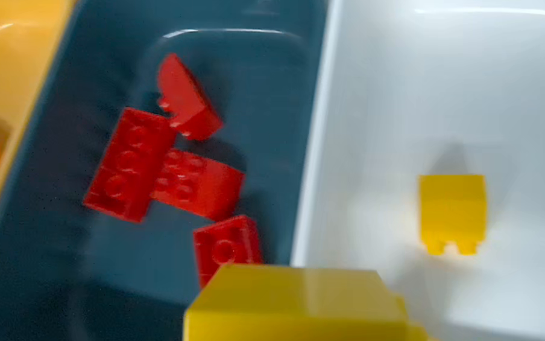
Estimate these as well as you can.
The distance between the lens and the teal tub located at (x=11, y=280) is 0.241 m.
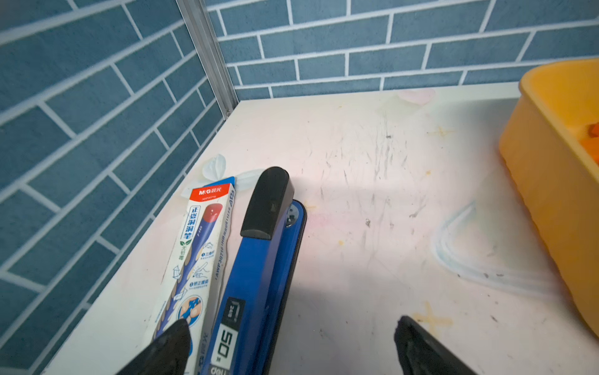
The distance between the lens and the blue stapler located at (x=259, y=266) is 0.154 m.
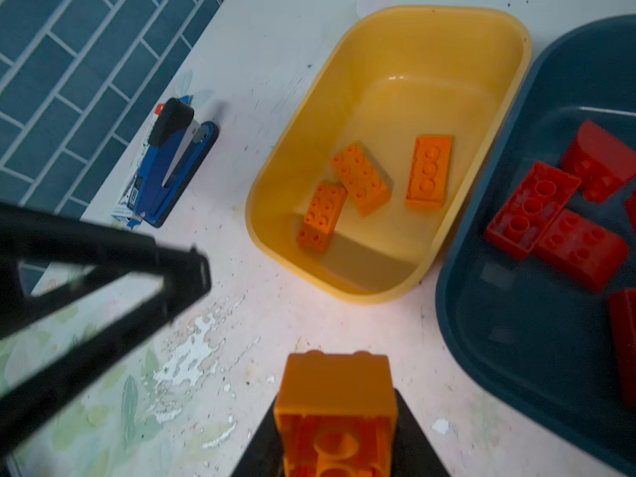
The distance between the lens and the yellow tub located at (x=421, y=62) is 0.273 m.
